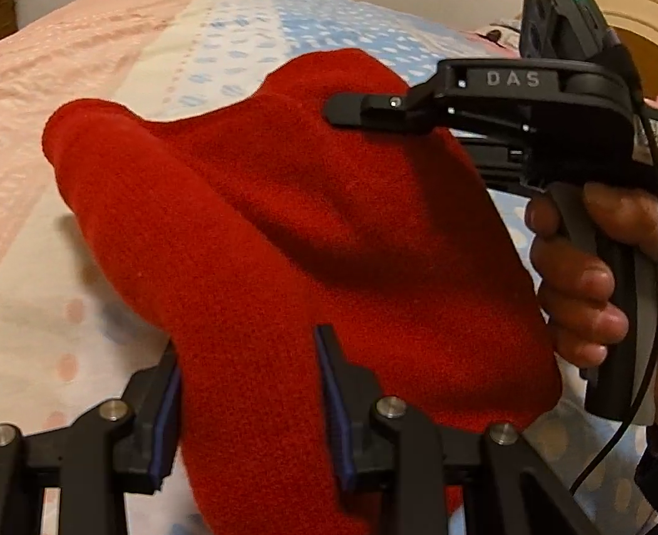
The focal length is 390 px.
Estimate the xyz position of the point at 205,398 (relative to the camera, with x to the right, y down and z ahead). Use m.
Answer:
(-0.030, 0.034, 0.091)

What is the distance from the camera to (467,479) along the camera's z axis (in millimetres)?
73

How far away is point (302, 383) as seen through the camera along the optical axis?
3.80 inches

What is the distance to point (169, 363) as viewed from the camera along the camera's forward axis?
9.3 cm

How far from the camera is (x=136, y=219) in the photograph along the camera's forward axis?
0.12 meters

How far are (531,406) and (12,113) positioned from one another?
49.1cm

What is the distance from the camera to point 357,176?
0.552 ft

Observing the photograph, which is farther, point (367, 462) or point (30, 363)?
point (30, 363)

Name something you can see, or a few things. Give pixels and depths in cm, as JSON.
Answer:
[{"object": "red knitted garment", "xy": [300, 226], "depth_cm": 16.3}]

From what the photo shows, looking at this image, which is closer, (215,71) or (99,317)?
(99,317)

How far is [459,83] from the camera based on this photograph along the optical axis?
0.13m

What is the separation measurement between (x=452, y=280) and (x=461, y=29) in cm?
258.9

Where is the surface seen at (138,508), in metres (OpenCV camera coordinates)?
(-0.077, 0.109, 0.129)

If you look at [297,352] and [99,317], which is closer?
[297,352]

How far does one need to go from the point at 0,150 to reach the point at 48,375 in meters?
0.24

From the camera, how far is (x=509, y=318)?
159 mm

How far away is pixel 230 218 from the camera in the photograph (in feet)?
0.40

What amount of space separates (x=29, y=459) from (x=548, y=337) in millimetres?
196
